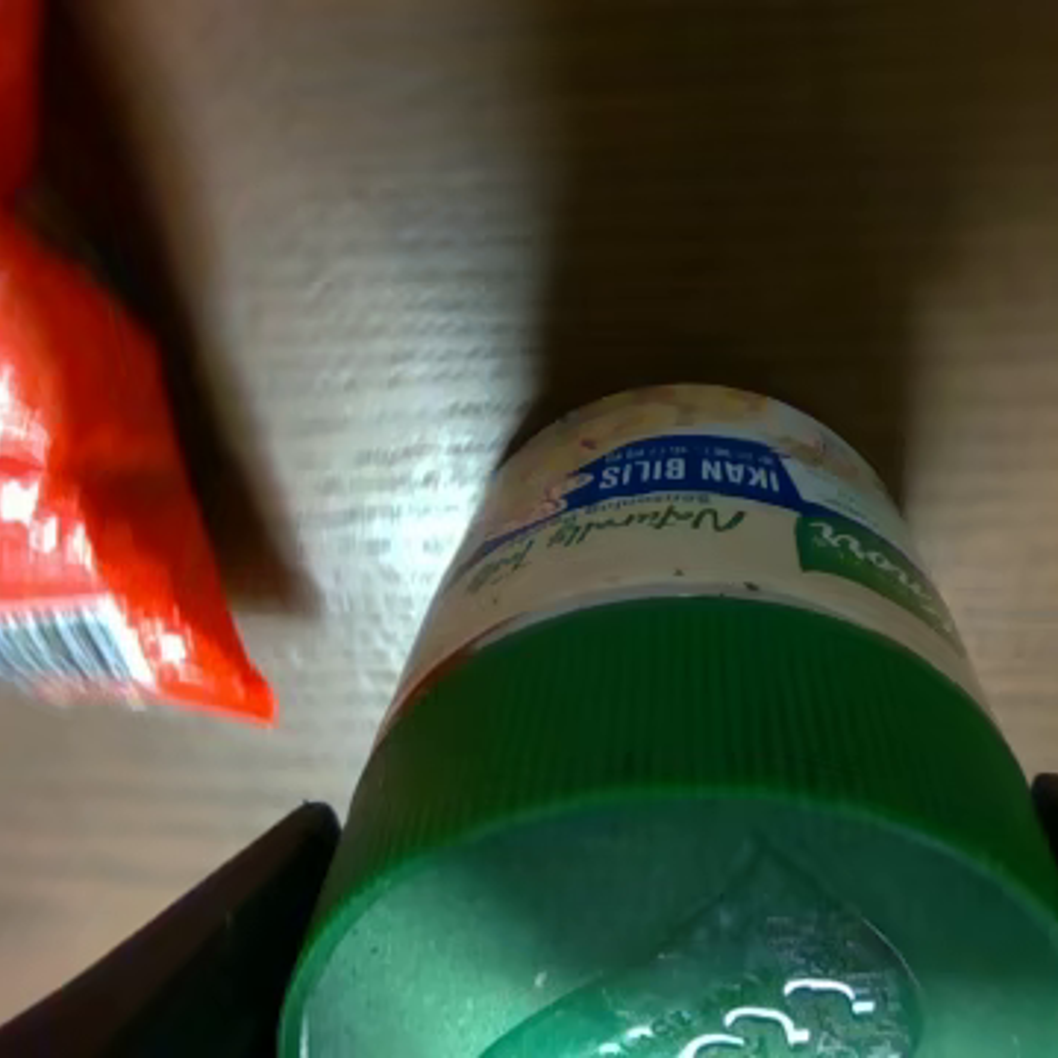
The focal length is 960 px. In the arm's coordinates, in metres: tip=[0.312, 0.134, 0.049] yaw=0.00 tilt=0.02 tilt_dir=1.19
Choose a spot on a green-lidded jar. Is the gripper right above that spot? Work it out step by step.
Green-lidded jar: at (695, 856)
Where the gripper would land: (663, 588)
Offset right in the picture ≈ 0.002 m
Offset up in the picture ≈ 0.023 m (measured parallel to the ground, though from here the point appears below the landing spot)
Picture right, in the arm's axes = (cos(yaw), sin(yaw)) = (cos(0.00), sin(0.00)) = (1.000, 0.000)
Picture up, in the arm's axes = (-sin(yaw), cos(yaw)) = (0.000, 1.000)
Move = offset right * picture right + offset up * picture up = 0.002 * (1.000, 0.000) + 0.023 * (0.000, 1.000) = (0.002, 0.023) m
Target = tip + move = (0.312, 0.134) + (0.002, 0.023) = (0.314, 0.157) m
Distance to move = sqrt(0.002^2 + 0.023^2) = 0.023 m
Lined up (within 0.02 m)? 0.023 >= 0.02, so no
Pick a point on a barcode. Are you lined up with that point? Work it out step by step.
Barcode: at (42, 645)
Where the gripper would land: (663, 588)
Offset right in the picture ≈ -0.080 m
Offset up in the picture ≈ 0.006 m (measured parallel to the ground, though from here the point appears below the landing spot)
Picture right, in the arm's axes = (cos(yaw), sin(yaw)) = (cos(0.00), sin(0.00)) = (1.000, 0.000)
Picture up, in the arm's axes = (-sin(yaw), cos(yaw)) = (0.000, 1.000)
Move = offset right * picture right + offset up * picture up = -0.080 * (1.000, 0.000) + 0.006 * (0.000, 1.000) = (-0.080, 0.006) m
Target = tip + move = (0.312, 0.134) + (-0.080, 0.006) = (0.232, 0.140) m
Distance to move = sqrt((-0.080)^2 + 0.006^2) = 0.080 m
Lined up (within 0.02 m)? 0.080 >= 0.02, so no
